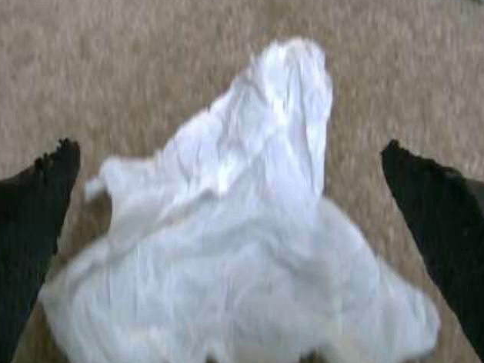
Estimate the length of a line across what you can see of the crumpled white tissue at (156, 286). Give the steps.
Actual size: about 10.5 cm
Opposite edges: (51, 333), (337, 207)
Size in the image = sqrt((337 - 51)^2 + (333 - 207)^2) = 313 px
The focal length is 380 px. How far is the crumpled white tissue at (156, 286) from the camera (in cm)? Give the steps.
Depth = focal length * actual size / size in the image = 380 * 10.5 / 313 = 12.7 cm
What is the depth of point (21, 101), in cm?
16.0
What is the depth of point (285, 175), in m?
0.135
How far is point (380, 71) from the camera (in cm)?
18.2
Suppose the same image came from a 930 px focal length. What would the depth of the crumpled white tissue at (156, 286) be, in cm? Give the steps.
Depth = focal length * actual size / size in the image = 930 * 10.5 / 313 = 31.2 cm
